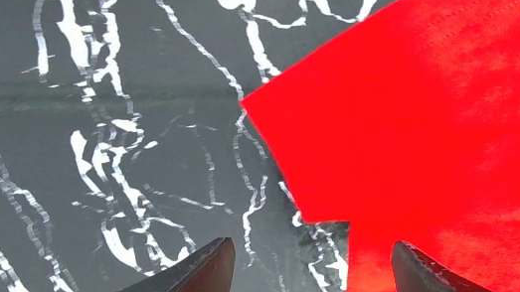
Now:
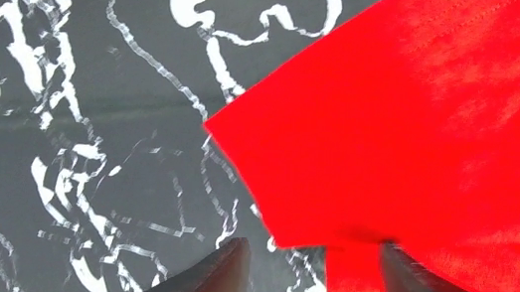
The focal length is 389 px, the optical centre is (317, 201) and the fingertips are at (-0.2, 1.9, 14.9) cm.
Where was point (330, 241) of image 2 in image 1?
[354, 218]
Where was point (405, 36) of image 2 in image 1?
[434, 25]
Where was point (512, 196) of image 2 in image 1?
out of view
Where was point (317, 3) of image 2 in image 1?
out of view
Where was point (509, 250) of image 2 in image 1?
out of view
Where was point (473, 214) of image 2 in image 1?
[494, 195]
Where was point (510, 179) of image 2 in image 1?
out of view
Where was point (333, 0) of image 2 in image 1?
out of view
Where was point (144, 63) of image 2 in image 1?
[186, 42]
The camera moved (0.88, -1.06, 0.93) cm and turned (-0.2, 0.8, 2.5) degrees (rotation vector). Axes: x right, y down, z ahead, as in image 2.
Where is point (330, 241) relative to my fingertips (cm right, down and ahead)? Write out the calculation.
Same point in image 1: (354, 218)
Lens distortion: small
With the camera's turn undone = (354, 218) rotated by (0.2, -0.8, -2.5) degrees = (349, 215)
Parallax in y = 215 - 241 = -26 px
Pixels from centre = 215 - 201 = 14 px
Depth = (focal length · move down - pixels from centre · move ahead) / parallax = (389 · (-1.06) - 14 · 0.93) / (-26) = (-412.34 - 13.02) / (-26) = -425.36 / (-26) = 16.4 cm
Right of the camera = (x - centre x) · depth / focal length = (330 - 317) · 16.4 / 389 = 0.5 cm
Down from the camera = (y - centre y) · depth / focal length = (241 - 201) · 16.4 / 389 = 1.7 cm
From the fingertips = (right, down, depth) - fingertips = (0.5, 1.7, 16.4) - (-0.2, 1.9, 14.9) = (0.7, -0.2, 1.5) cm
Between the fingers? maybe
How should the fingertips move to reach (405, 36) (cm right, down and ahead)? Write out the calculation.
Same point in image 1: (434, 25)
Lens distortion: small
With the camera's turn undone = (434, 25) rotated by (0.2, -0.8, -2.5) degrees = (421, 19)
Parallax in y = 19 - 36 = -17 px
Pixels from centre = 19 - 201 = -182 px
Depth = (focal length · move down - pixels from centre · move ahead) / parallax = (389 · (-1.06) - (-182) · 0.93) / (-17) = (-412.34 - (-169.26)) / (-17) = -243.08 / (-17) = 14.3 cm
Right of the camera = (x - centre x) · depth / focal length = (405 - 317) · 14.3 / 389 = 3.2 cm
Down from the camera = (y - centre y) · depth / focal length = (36 - 201) · 14.3 / 389 = -6.1 cm
From the fingertips = (right, down, depth) - fingertips = (3.2, -6.1, 14.3) - (-0.2, 1.9, 14.9) = (3.4, -8.0, -0.6) cm
Between the fingers? no
